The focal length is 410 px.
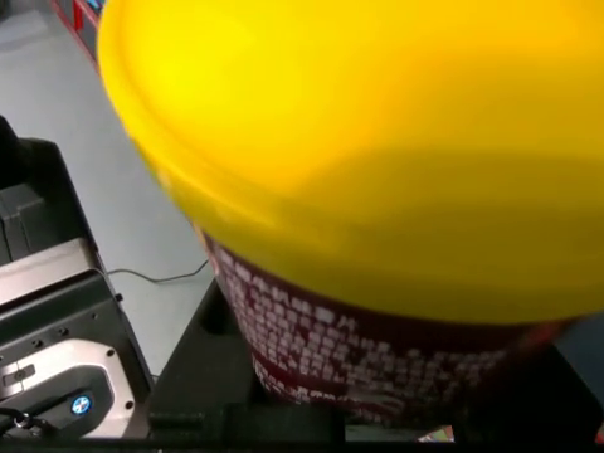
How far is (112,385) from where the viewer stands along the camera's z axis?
0.411m

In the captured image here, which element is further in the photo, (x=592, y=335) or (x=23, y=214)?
(x=23, y=214)

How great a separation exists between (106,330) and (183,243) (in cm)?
101.2

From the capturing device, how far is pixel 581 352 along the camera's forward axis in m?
0.255

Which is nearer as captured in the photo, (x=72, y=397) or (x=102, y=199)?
(x=72, y=397)

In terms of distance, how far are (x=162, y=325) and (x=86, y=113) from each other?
110.9cm

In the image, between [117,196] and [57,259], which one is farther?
[117,196]

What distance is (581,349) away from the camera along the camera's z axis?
0.256m

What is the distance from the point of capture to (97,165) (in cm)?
167.3

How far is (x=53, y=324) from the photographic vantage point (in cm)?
44.8

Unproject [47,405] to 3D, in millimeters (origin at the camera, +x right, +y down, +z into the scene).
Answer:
(-246, 173, 404)

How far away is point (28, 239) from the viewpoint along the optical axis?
47.2cm

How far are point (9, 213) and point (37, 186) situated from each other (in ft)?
0.137

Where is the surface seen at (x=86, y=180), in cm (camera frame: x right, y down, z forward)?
(-84.4, -17.9, 163.6)

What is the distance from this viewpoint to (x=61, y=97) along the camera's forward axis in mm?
1916

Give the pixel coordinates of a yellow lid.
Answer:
[417, 126]

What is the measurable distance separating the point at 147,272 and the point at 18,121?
3.508 feet

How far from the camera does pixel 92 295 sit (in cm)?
46.3
